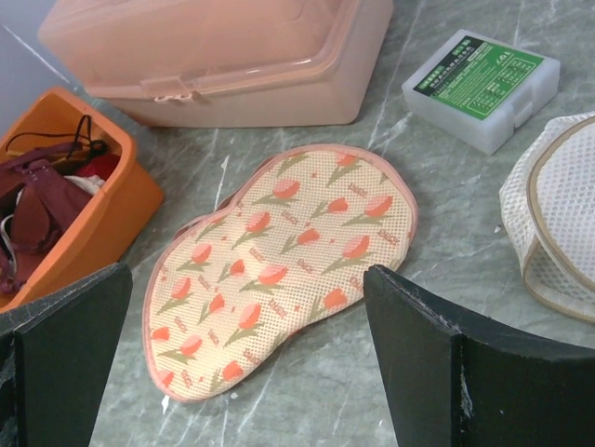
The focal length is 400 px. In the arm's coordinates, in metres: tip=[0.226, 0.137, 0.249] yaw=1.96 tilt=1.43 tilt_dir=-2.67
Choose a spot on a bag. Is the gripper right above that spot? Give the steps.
Bag: pixel (574, 195)
Where the gripper would land: (406, 375)
Error right in the picture ≈ 0.147 m
Error up in the picture ≈ 0.104 m
Picture right, in the arm's axes = (cos(yaw), sin(yaw)) = (cos(1.96), sin(1.96)) = (-0.379, 0.925)
Picture up, in the arm's axes = (-sin(yaw), cos(yaw)) = (-0.925, -0.379)
Move = error right × picture right + error up × picture up = 0.147 × (-0.379, 0.925) + 0.104 × (-0.925, -0.379) = (-0.152, 0.097) m
Target = tip + move = (0.226, 0.137) + (-0.152, 0.097) = (0.074, 0.234) m
Length of the move = √((-0.152)² + 0.097²) = 0.180 m
Lined up (within 0.02 m)? 0.180 ≥ 0.02, so no
